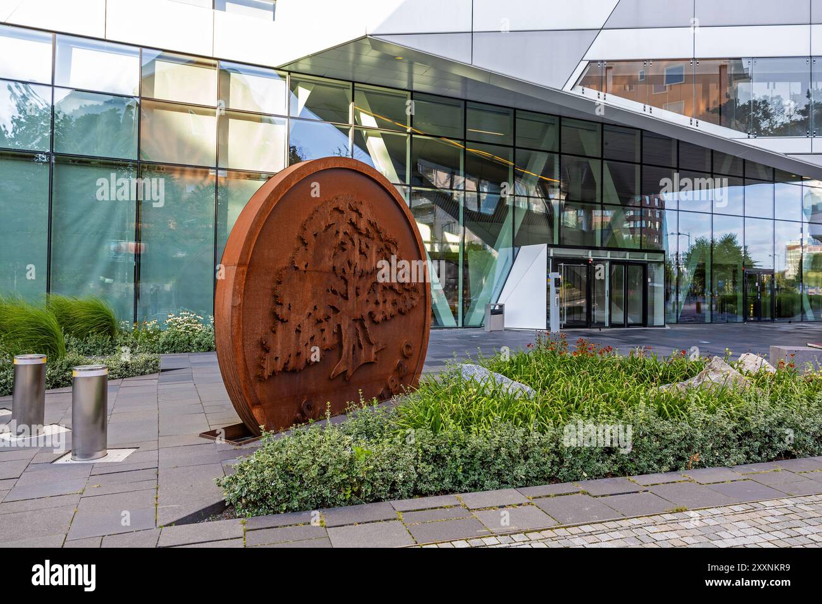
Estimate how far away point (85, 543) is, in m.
3.539
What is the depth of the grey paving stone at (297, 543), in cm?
358.2
